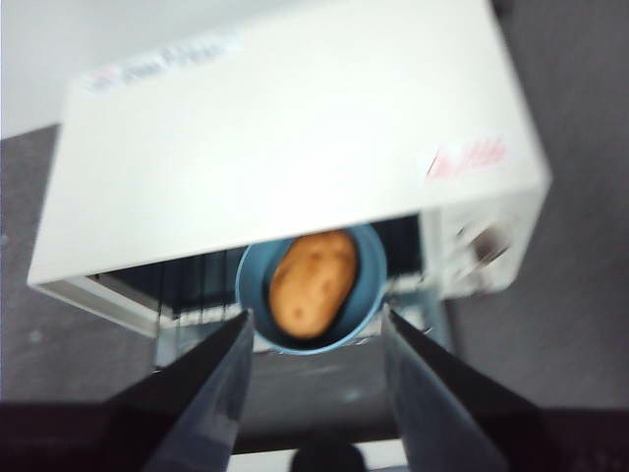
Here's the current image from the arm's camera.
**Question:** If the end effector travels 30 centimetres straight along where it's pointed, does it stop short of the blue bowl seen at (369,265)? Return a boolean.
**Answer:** false

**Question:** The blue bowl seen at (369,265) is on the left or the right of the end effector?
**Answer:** right

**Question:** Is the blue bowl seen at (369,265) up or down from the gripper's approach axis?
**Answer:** down

